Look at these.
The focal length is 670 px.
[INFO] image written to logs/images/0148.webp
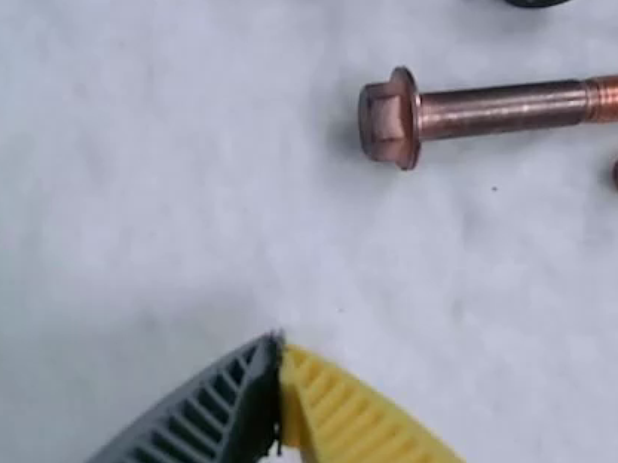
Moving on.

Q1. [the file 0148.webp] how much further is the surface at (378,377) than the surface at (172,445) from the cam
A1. 0.044 meters.

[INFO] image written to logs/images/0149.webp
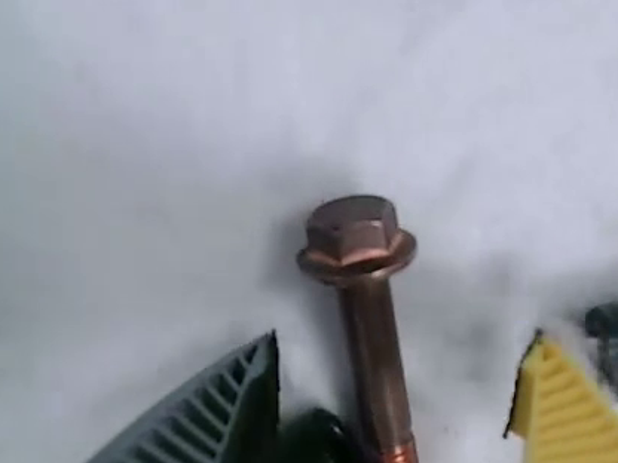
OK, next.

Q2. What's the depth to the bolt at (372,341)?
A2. 0.122 meters.

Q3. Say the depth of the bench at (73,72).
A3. 0.120 meters.

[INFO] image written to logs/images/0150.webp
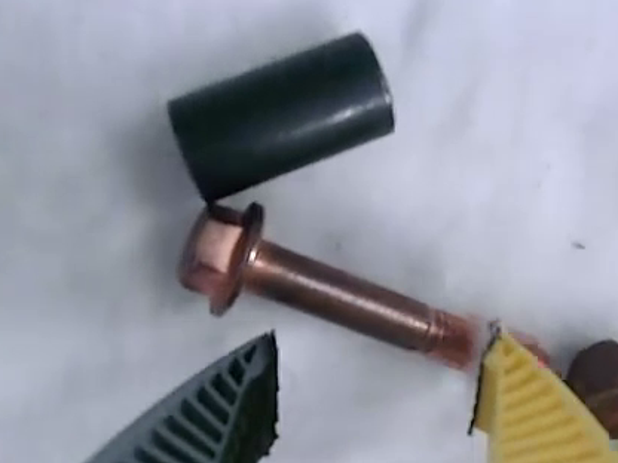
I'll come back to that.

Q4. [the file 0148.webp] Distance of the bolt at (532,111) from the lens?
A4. 0.135 meters.

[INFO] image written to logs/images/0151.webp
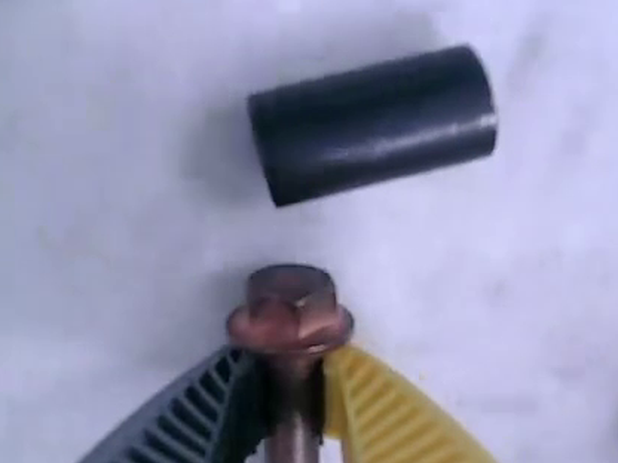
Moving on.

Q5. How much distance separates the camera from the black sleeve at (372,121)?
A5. 0.101 meters.

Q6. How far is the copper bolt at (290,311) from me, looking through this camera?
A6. 0.110 meters.

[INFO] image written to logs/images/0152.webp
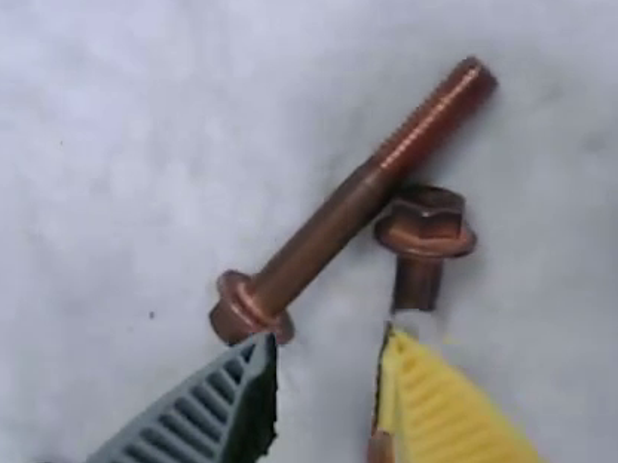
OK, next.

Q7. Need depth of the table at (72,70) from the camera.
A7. 0.146 meters.

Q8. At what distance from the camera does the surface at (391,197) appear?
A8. 0.138 meters.

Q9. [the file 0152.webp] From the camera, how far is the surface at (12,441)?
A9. 0.178 meters.

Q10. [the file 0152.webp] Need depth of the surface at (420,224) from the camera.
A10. 0.131 meters.

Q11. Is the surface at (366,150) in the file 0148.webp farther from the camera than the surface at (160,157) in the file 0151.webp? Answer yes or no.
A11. Yes.

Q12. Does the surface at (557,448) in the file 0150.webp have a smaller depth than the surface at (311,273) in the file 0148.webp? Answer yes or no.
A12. Yes.

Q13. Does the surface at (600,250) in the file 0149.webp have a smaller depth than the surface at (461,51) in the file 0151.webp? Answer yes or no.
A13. No.

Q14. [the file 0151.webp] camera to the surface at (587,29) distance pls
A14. 0.112 meters.

